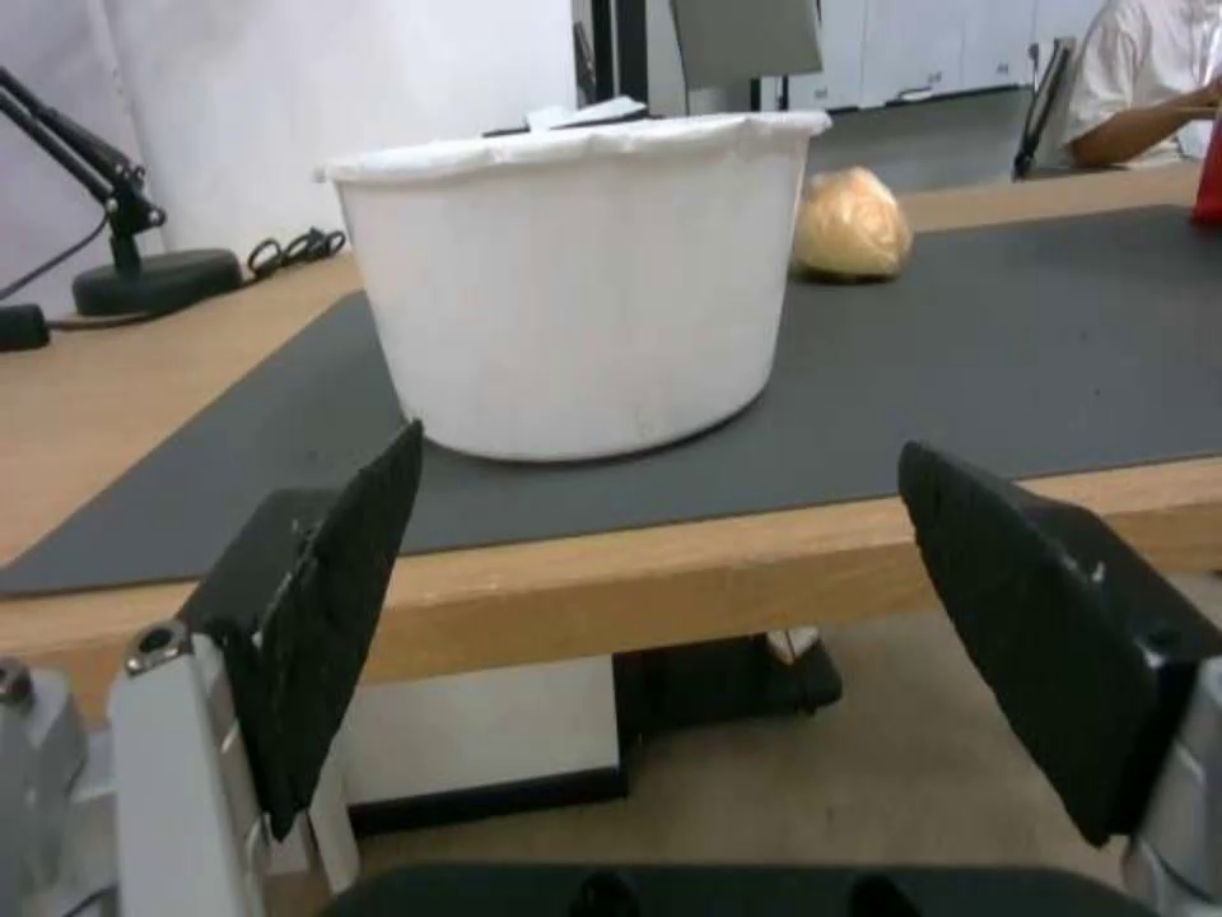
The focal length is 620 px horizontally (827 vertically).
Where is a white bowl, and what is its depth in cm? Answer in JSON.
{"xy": [574, 288], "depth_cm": 21.7}
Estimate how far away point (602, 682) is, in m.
1.038
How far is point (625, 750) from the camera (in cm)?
116.5
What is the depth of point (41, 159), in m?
0.699
